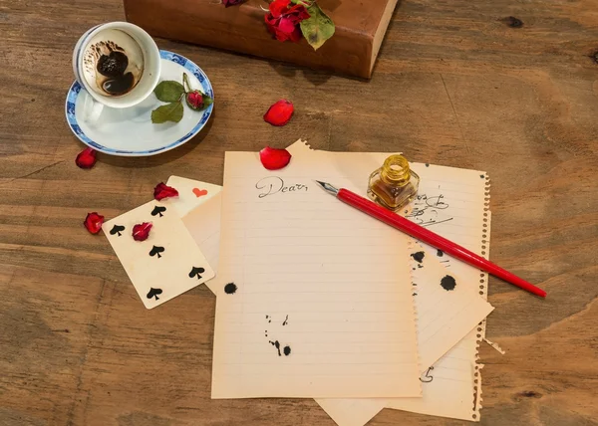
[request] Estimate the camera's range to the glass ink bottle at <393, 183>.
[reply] In camera coordinates, the glass ink bottle at <393, 183> has a depth of 0.76 metres.
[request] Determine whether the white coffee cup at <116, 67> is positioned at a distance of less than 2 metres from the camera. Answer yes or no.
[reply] Yes.
